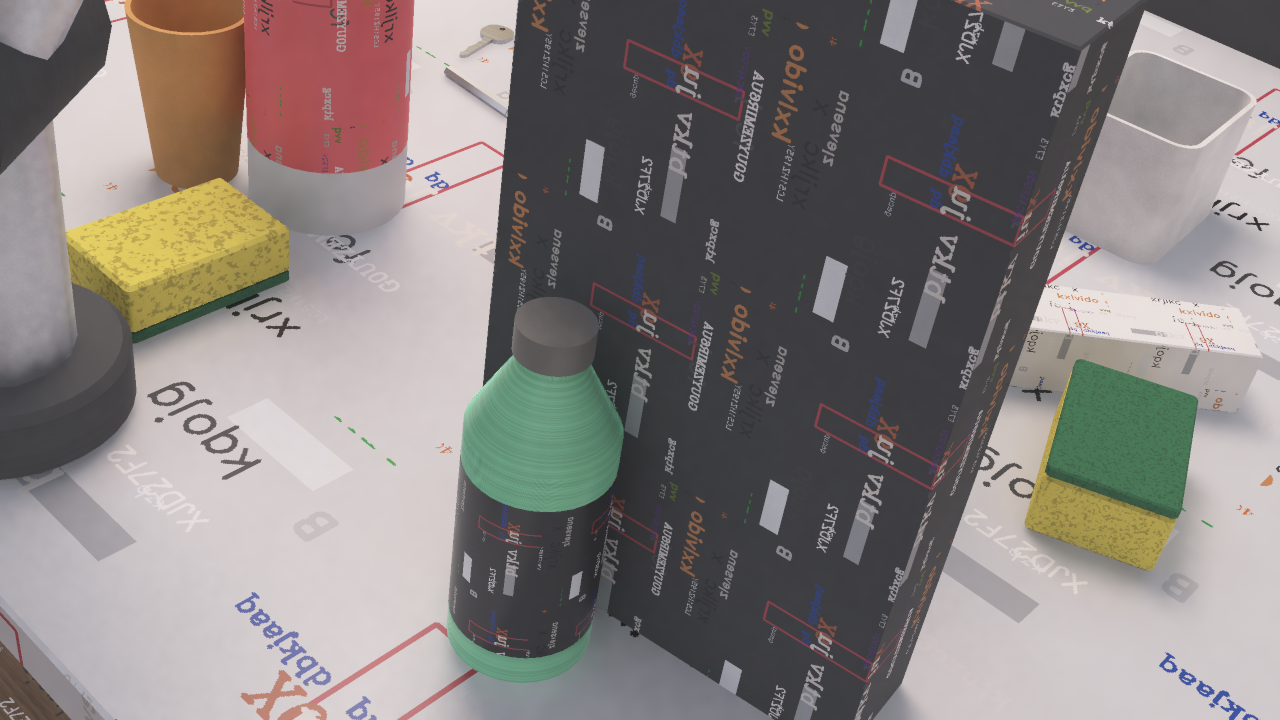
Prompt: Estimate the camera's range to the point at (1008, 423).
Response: Roughly 31.2in.

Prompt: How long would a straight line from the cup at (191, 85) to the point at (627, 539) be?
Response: Roughly 14.8in.

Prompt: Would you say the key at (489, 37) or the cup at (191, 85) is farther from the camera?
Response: The key.

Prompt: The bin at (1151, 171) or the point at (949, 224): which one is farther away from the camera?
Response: The bin at (1151, 171).

